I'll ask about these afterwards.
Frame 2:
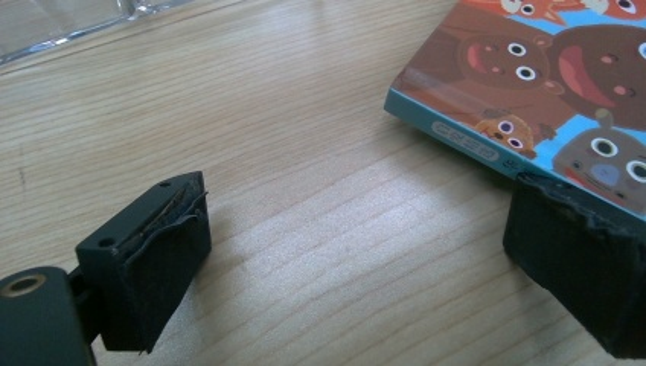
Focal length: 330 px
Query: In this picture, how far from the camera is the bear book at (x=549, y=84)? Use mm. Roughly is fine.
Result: From where the picture was taken, the bear book at (x=549, y=84) is about 96 mm away.
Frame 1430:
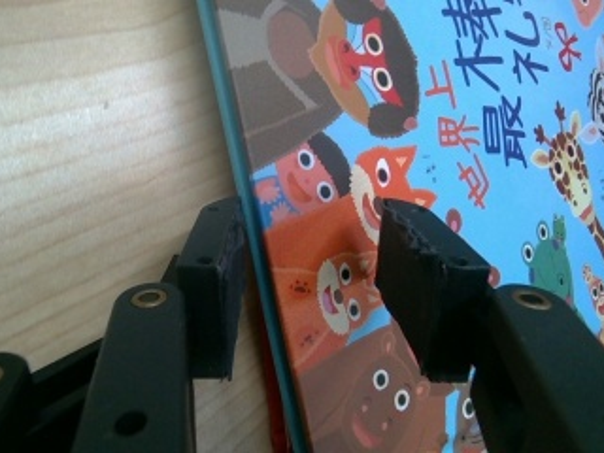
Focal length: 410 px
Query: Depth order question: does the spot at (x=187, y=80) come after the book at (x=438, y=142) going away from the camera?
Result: No.
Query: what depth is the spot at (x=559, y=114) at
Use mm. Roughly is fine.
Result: From where the picture was taken, the spot at (x=559, y=114) is about 209 mm away.
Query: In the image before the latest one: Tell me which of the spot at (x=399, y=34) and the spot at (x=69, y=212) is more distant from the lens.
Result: In terms of distance to the camera, between the spot at (x=399, y=34) and the spot at (x=69, y=212) the larger belongs to the spot at (x=399, y=34).
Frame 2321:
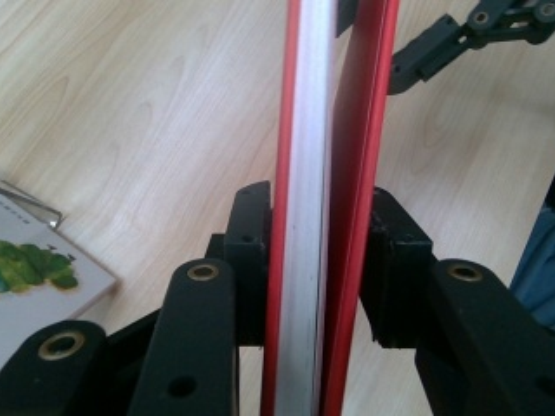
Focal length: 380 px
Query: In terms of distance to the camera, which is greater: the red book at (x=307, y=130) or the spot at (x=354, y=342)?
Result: Of the red book at (x=307, y=130) and the spot at (x=354, y=342), the camera is farther from the spot at (x=354, y=342).
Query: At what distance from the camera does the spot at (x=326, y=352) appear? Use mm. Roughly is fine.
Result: The scene depth at the spot at (x=326, y=352) is 76 mm.
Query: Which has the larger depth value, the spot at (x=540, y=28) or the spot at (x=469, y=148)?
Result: Checking the spot at (x=540, y=28) against the spot at (x=469, y=148), the farther from the camera turns out to be the spot at (x=469, y=148).
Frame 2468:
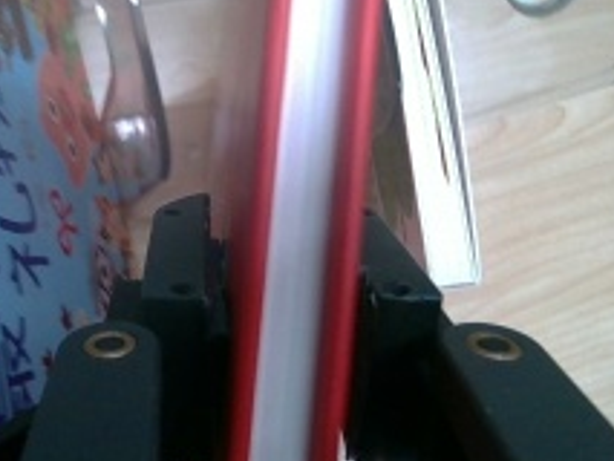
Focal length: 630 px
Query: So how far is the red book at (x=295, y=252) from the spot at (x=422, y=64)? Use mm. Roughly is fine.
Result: Taking depth into account, the red book at (x=295, y=252) and the spot at (x=422, y=64) are 148 mm apart.
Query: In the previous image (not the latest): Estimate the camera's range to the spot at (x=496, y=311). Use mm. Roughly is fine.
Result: Along the camera's viewing axis, the spot at (x=496, y=311) is 64 mm out.
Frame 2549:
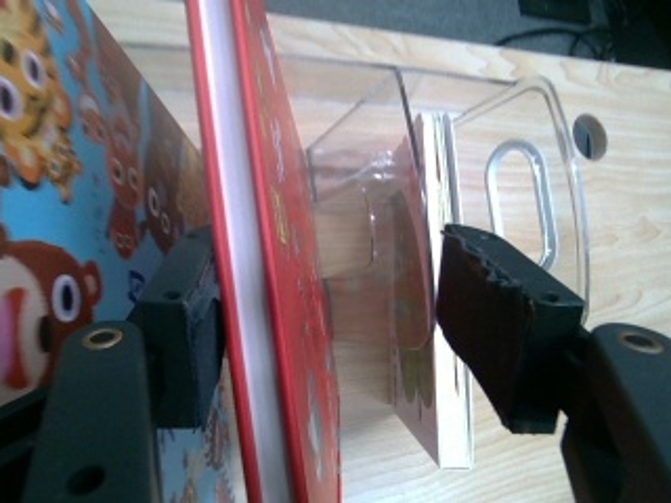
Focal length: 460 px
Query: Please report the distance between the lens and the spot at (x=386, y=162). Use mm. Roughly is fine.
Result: The spot at (x=386, y=162) sits 308 mm from the camera.
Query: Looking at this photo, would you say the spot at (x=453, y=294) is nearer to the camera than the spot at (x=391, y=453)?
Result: Yes.
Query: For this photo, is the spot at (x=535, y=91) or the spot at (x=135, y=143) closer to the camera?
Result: Between the spot at (x=535, y=91) and the spot at (x=135, y=143), the one that comes first in depth is the spot at (x=135, y=143).
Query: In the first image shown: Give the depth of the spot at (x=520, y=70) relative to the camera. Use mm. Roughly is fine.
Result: Along the camera's viewing axis, the spot at (x=520, y=70) is 99 mm out.
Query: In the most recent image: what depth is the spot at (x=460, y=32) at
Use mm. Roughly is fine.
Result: The distance from the camera to the spot at (x=460, y=32) is 1342 mm.
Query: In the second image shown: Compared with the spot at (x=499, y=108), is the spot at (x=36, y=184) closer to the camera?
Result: Yes.
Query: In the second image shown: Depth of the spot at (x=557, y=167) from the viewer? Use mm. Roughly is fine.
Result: In camera coordinates, the spot at (x=557, y=167) has a depth of 202 mm.
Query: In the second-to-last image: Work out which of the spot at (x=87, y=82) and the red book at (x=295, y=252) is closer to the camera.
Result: Of the spot at (x=87, y=82) and the red book at (x=295, y=252), nearest the camera position is the red book at (x=295, y=252).
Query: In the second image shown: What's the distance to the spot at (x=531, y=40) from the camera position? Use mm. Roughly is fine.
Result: Measured from the camera, the spot at (x=531, y=40) is 200 mm away.
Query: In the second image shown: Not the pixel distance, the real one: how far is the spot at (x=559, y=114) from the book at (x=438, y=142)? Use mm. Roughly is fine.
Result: The real-world distance between the spot at (x=559, y=114) and the book at (x=438, y=142) is approximately 99 mm.
